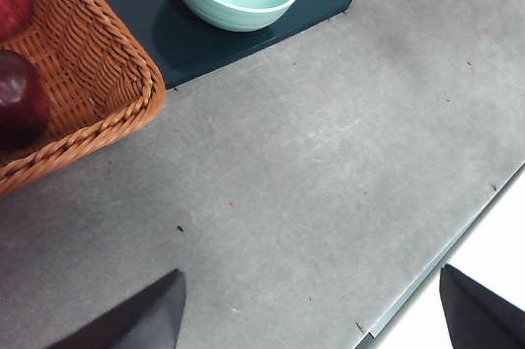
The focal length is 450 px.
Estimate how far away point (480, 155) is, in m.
0.486
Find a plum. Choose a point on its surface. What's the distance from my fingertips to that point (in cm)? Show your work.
Where the fingertips would meet: pixel (317, 279), depth ≈ 12.3 cm
Plum: pixel (16, 98), depth ≈ 27.2 cm
Forward = object depth − fingertip depth = 27.2 − 12.3 = 14.9 cm
Right of the fingertips ≈ -18.1 cm
Down from the fingertips ≈ -7.4 cm
Distance = √(forward² + right² + down²) = √(14.9² + (-18.1)² + (-7.4)²) = 24.6 cm
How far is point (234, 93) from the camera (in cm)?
40.4
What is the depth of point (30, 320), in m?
0.281
